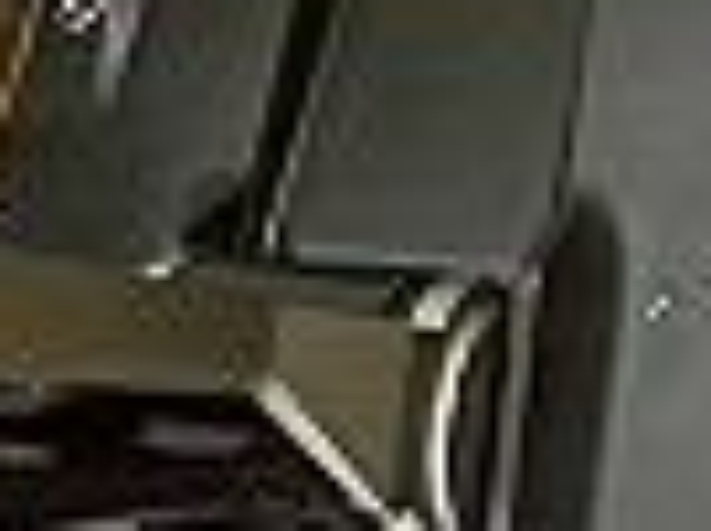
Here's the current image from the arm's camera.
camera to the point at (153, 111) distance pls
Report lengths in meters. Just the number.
0.610
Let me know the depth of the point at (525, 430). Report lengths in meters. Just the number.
0.411
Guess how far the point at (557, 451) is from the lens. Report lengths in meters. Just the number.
0.418
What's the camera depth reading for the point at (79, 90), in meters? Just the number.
0.647
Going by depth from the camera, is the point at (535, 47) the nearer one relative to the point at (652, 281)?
nope
